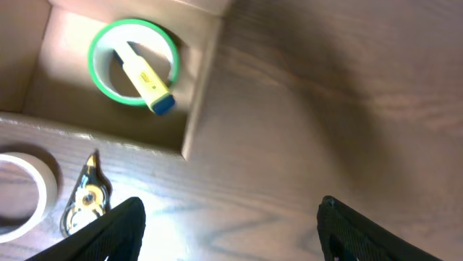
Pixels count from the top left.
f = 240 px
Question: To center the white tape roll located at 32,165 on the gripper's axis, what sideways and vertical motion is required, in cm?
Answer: 21.5 centimeters to the left, 7.0 centimeters down.

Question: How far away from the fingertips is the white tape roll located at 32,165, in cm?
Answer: 26.6 centimeters.

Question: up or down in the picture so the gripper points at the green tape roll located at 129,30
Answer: Up.

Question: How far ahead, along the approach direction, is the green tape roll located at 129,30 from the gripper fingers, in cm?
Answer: 19.7 centimeters.

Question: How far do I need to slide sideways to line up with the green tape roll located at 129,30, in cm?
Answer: 10.8 centimeters to the left.

